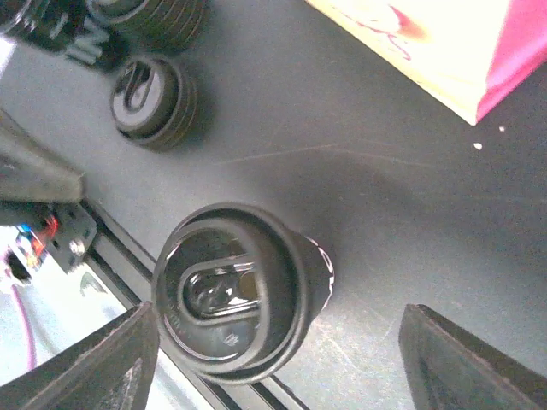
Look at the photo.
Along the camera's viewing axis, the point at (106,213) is 14.4 inches out.
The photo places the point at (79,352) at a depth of 2.5 inches.
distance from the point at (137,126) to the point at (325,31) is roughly 7.3 inches
